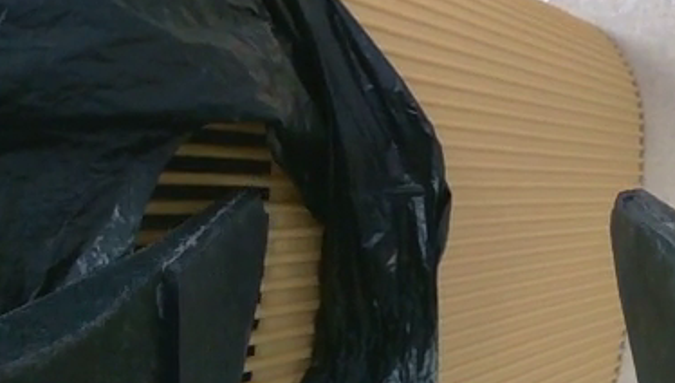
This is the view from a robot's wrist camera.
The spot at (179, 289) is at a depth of 107 mm.
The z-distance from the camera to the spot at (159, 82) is 128 mm.
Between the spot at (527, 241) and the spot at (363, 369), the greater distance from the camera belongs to the spot at (527, 241).
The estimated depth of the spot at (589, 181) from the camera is 278 mm.
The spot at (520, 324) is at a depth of 253 mm.
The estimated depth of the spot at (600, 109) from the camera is 286 mm.
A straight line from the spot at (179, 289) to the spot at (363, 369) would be 73 mm long.
